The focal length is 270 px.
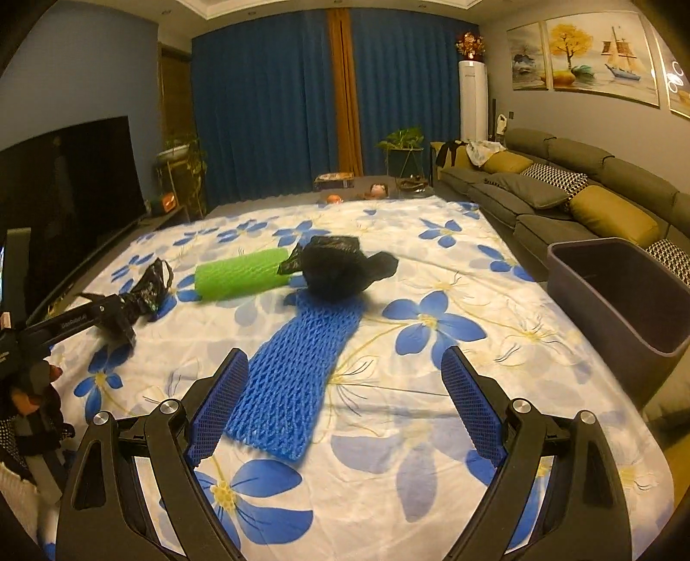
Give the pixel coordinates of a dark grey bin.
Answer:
(621,294)

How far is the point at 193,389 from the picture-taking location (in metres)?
0.076

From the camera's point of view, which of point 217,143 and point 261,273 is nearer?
point 261,273

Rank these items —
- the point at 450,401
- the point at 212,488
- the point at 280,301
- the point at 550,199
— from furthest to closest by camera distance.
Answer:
the point at 550,199, the point at 280,301, the point at 450,401, the point at 212,488

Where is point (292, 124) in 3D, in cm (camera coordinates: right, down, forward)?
(-59.0, -184.5, 267.9)

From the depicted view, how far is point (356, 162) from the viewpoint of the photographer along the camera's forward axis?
2979 millimetres

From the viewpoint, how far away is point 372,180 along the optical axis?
177.7 cm

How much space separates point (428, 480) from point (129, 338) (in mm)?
309

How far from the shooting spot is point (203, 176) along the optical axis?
208.0 centimetres

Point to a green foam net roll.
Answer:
(242, 274)

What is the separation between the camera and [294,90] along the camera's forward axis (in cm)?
245.2

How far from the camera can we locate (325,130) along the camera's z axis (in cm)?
275.0

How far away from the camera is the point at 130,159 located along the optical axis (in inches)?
51.77

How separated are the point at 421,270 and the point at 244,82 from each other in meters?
3.317

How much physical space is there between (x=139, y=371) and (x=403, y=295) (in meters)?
0.296

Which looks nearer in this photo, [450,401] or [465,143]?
[450,401]

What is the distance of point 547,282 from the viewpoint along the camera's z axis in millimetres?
269

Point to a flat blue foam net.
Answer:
[298, 367]

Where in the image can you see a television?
(64, 194)

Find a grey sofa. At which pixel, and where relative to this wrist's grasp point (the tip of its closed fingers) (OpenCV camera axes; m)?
(550, 234), offset (1.049, -0.283, 0.910)

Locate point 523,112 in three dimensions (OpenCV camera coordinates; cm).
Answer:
(192.1, -181.1, 192.2)

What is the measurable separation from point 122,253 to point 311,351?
57.9 centimetres
